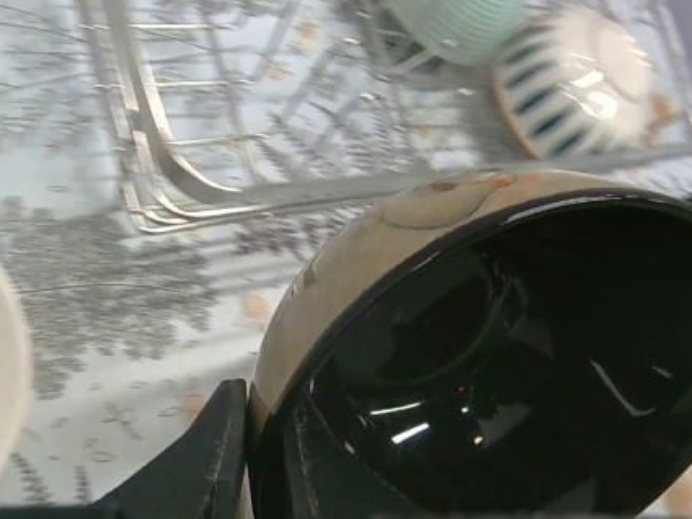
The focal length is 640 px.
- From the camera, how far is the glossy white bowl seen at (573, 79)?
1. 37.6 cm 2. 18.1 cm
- 1. 37.6 cm
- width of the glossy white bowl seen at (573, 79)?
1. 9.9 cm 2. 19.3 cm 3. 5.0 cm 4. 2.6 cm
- 1. 9.9 cm
